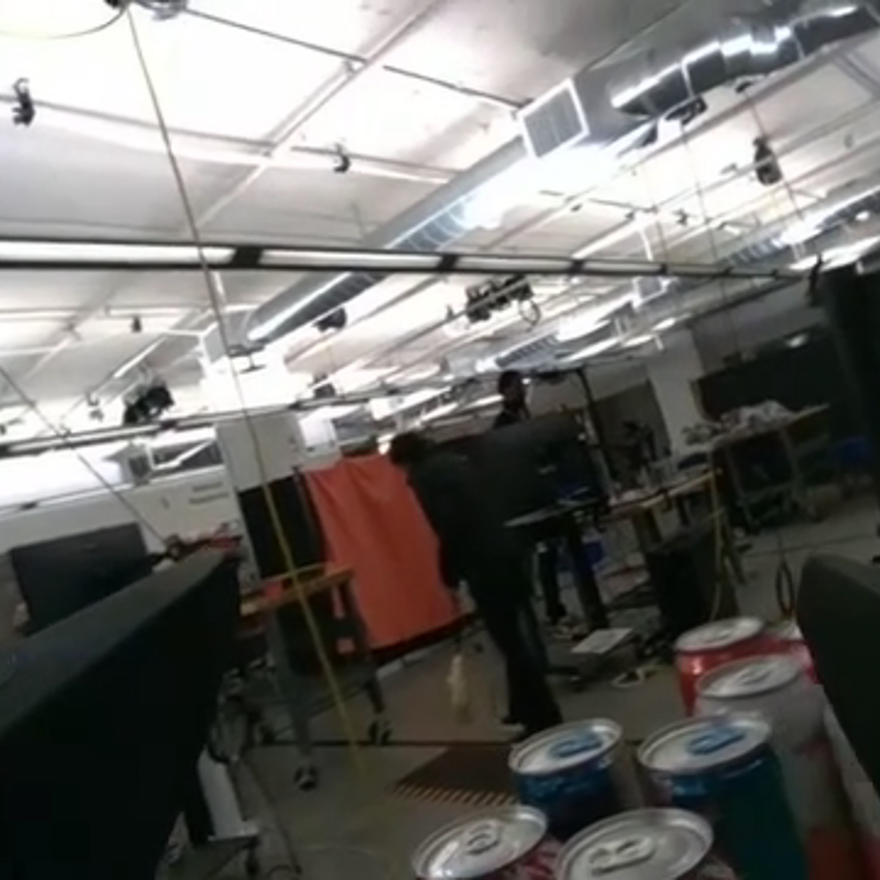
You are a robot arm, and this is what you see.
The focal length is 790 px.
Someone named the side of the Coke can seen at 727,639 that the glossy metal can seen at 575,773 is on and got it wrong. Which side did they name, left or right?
right
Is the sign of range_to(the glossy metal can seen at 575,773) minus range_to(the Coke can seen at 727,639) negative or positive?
negative
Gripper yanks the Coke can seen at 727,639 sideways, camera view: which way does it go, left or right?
left
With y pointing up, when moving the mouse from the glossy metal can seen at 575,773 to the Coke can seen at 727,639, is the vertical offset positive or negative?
positive
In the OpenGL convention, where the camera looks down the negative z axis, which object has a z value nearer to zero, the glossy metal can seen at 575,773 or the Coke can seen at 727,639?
the glossy metal can
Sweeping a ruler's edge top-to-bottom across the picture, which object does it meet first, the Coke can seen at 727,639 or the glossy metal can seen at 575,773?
the Coke can
